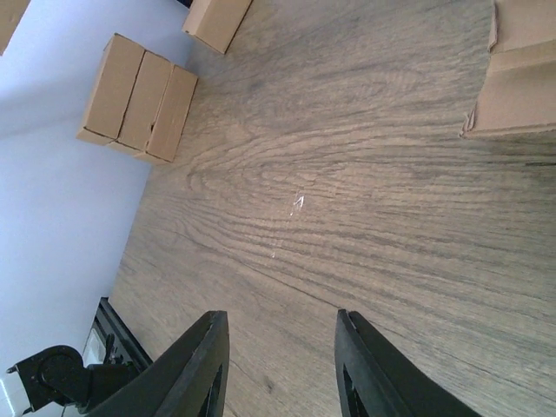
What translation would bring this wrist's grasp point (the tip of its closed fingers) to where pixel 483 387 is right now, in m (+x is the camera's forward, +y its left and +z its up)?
(0.092, -0.114, -0.065)

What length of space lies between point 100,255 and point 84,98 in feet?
1.11

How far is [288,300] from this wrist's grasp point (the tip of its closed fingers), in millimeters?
229

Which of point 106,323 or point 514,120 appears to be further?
point 106,323

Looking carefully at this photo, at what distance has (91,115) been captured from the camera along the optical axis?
56.5 centimetres

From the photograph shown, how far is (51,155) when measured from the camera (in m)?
0.68

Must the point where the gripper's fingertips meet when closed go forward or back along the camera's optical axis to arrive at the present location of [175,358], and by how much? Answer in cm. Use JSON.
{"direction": "back", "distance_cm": 2.9}

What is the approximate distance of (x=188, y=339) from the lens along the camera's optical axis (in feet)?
0.24

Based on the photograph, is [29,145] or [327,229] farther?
[29,145]

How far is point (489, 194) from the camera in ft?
0.70

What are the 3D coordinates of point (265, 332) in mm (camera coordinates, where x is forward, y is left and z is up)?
(329, 11, -121)

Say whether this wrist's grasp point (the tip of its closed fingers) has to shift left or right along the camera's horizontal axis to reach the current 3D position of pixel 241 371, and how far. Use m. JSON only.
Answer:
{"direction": "left", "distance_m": 0.037}

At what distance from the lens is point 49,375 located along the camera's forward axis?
420 millimetres

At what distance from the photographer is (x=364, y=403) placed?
0.07 meters

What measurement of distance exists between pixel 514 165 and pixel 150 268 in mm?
542

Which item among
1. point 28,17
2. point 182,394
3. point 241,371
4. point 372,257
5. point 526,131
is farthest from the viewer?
point 28,17

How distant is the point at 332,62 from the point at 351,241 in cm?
20.4

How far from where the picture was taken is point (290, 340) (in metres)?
0.30

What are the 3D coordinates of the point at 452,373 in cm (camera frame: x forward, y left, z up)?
(20.0, -10.5, -9.8)

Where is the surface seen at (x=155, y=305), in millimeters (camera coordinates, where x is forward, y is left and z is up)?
(529, 189, -152)

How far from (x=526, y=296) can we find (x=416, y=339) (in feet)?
0.23

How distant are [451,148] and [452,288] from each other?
3.88 inches

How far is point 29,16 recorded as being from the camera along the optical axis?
640 millimetres

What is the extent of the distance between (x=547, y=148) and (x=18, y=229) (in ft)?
2.65

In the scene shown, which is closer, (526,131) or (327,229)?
(526,131)

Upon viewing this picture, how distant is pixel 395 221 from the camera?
0.26 meters

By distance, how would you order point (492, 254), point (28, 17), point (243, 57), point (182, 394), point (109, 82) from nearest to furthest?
point (182, 394) < point (492, 254) < point (243, 57) < point (109, 82) < point (28, 17)
